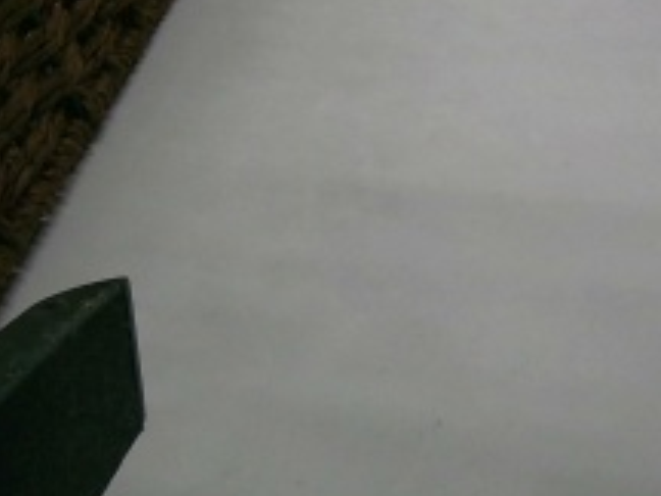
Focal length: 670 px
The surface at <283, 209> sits 19.5 cm from the camera.
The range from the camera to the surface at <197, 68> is 24.1 cm.
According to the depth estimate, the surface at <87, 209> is 20.1 cm from the camera.
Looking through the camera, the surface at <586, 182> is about 19.4 cm away.
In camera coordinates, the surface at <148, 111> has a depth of 22.8 cm.
